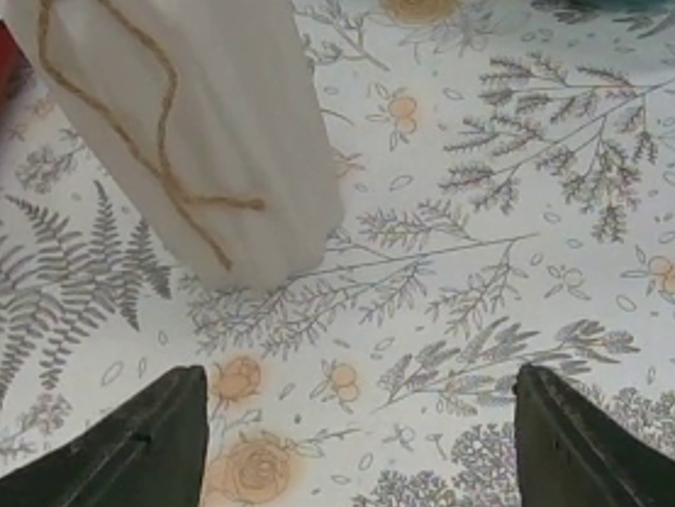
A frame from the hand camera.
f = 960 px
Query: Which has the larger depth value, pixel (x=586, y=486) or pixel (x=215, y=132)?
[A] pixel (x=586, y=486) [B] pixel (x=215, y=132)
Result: [B] pixel (x=215, y=132)
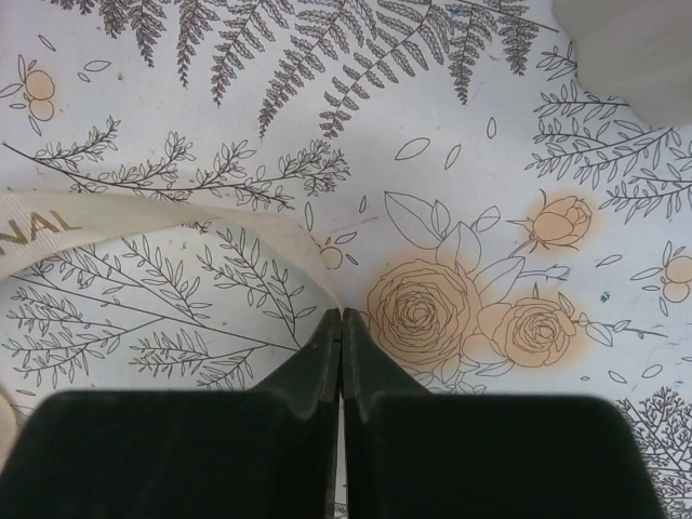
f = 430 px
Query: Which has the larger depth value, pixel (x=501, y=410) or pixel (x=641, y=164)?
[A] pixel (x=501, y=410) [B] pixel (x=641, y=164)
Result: [B] pixel (x=641, y=164)
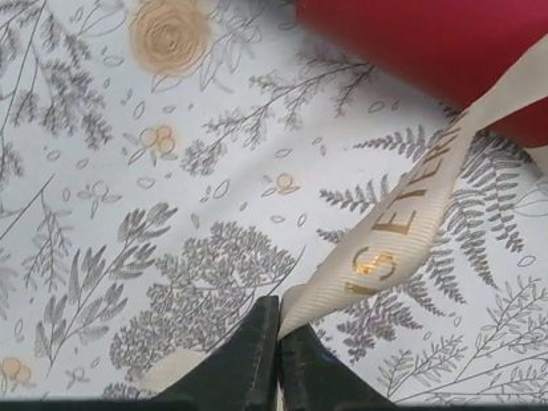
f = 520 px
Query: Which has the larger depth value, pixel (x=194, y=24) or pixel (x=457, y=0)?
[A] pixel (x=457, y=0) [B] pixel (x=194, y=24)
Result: [B] pixel (x=194, y=24)
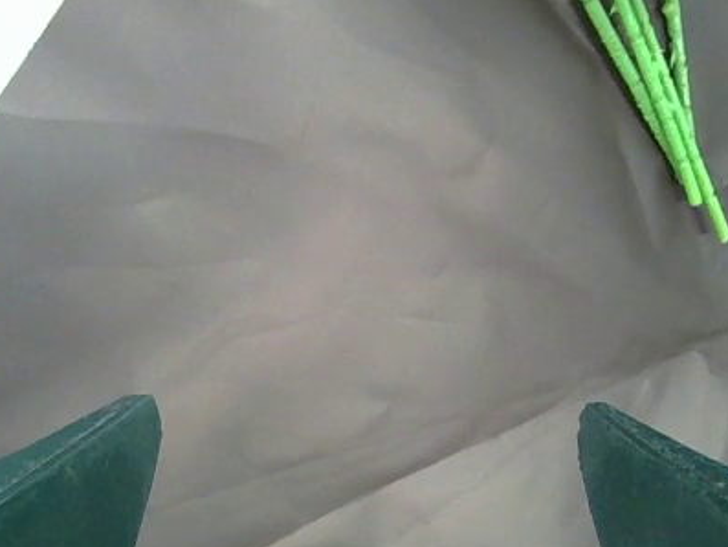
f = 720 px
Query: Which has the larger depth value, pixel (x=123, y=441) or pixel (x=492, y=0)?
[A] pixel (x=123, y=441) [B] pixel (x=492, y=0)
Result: [B] pixel (x=492, y=0)
